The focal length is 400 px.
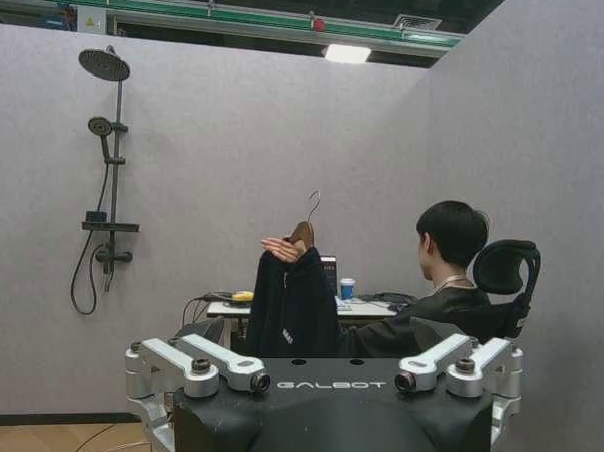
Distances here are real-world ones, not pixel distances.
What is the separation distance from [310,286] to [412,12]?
14.774 ft

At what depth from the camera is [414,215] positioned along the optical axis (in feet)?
7.889

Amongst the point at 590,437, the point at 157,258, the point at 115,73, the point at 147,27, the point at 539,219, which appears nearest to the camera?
the point at 590,437

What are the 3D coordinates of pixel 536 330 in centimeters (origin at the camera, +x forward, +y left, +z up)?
(146.2, -87.8, -39.2)

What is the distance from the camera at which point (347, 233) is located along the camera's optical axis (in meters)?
2.370

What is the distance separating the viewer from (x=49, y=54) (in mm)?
2159

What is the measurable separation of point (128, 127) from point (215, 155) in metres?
0.502

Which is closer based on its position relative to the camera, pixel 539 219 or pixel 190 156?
pixel 539 219

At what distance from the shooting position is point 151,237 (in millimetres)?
2219

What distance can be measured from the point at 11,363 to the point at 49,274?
528mm

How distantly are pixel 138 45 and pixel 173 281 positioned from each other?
4.382 feet

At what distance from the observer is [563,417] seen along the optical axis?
1.326 meters

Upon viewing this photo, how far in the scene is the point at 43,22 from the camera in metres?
3.736

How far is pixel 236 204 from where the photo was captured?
89.98 inches

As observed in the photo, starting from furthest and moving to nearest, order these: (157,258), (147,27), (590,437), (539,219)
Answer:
1. (147,27)
2. (157,258)
3. (539,219)
4. (590,437)

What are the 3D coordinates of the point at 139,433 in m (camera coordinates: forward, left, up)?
(2.054, 0.862, -1.105)

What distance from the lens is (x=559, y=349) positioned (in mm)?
1359

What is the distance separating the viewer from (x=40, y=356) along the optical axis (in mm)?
2129

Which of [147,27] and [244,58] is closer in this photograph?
[244,58]

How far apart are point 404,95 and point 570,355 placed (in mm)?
1689

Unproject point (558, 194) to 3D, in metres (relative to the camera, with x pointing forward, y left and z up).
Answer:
(1.399, -0.909, 0.111)

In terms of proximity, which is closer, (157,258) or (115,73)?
(115,73)

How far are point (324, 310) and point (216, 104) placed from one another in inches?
67.50
